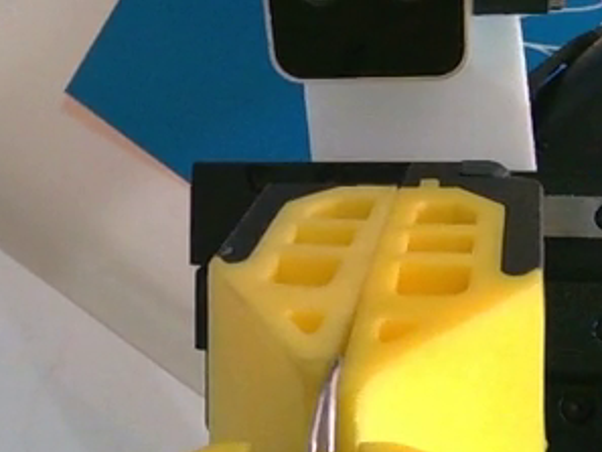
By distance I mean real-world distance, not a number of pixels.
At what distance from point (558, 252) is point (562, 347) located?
20 millimetres

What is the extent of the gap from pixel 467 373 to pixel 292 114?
0.587 meters

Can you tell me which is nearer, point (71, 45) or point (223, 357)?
point (223, 357)

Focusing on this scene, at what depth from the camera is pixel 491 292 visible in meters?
0.108

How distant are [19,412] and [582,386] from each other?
463 millimetres

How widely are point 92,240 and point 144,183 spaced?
0.253ft

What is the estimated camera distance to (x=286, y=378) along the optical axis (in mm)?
99

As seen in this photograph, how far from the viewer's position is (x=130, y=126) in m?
0.704

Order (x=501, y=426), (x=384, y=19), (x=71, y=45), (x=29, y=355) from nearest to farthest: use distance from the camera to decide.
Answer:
(x=501, y=426)
(x=384, y=19)
(x=29, y=355)
(x=71, y=45)

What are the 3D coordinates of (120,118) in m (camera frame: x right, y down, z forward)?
(-0.160, -0.096, 0.704)

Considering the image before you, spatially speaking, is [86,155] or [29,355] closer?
[29,355]

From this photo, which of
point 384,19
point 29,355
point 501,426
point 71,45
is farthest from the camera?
point 71,45

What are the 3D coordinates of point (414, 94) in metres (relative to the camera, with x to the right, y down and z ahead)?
(0.024, -0.028, 0.169)

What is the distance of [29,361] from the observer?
594 mm

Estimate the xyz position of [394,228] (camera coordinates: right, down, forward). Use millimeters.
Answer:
(15, 0, 131)

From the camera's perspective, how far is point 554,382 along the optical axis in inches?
6.62

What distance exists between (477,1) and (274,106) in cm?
52.7

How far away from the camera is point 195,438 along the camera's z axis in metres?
0.637

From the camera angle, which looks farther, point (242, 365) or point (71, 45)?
point (71, 45)

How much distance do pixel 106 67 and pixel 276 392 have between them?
0.636 meters

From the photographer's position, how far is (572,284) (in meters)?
0.167

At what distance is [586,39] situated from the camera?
245mm

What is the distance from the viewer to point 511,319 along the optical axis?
10.5cm
